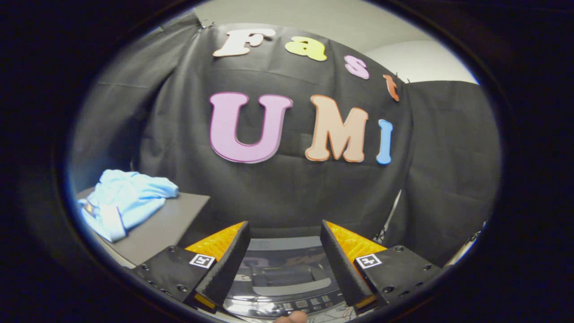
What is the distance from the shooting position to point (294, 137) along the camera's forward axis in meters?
0.55

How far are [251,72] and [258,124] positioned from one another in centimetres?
26.5

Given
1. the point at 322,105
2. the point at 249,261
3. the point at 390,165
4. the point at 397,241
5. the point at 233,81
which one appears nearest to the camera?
the point at 249,261

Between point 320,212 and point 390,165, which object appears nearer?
point 320,212

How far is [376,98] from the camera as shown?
0.64 meters

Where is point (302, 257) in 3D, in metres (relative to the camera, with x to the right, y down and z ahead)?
(0.041, 0.334, 0.389)

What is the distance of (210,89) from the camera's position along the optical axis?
435mm

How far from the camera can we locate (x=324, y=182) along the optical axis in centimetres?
61.6

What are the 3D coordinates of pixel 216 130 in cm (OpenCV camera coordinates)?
(-27.1, -15.6, 47.8)

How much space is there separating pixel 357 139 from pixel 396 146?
0.36 metres

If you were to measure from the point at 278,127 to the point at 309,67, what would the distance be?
377 mm

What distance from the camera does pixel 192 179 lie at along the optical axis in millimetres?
486

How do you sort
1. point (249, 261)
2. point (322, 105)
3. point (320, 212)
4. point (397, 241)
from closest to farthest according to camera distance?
point (249, 261) → point (322, 105) → point (320, 212) → point (397, 241)

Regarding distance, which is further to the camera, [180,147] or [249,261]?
[180,147]

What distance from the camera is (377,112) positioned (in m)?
0.65

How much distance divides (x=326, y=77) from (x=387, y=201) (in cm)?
87.5

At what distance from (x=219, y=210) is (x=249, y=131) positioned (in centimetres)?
37.7

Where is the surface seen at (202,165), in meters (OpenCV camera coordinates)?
(-0.331, -0.010, 0.488)

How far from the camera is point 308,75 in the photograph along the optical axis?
52.3 centimetres

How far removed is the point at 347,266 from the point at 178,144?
630mm

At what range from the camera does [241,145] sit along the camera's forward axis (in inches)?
20.07

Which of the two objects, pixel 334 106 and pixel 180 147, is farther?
pixel 334 106

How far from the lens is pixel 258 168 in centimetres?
54.0
